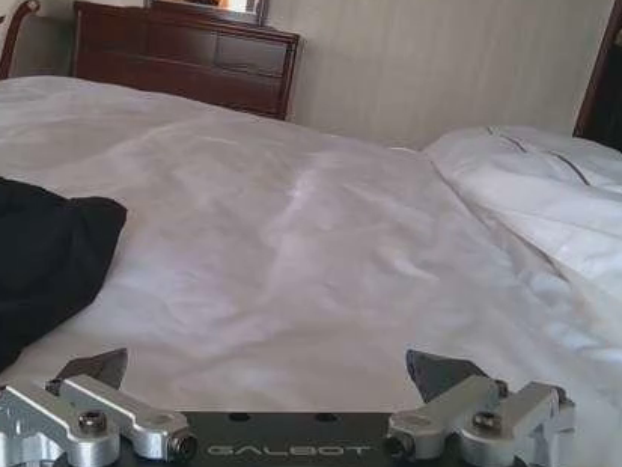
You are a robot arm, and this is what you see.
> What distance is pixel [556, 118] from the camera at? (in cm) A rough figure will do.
340 cm
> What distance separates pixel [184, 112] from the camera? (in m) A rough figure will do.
1.23 m
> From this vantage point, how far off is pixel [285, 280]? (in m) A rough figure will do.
0.48 m
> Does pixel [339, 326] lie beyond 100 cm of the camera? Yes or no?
no
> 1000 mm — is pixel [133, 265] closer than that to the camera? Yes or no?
yes
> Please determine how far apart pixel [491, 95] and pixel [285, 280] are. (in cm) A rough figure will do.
318 cm
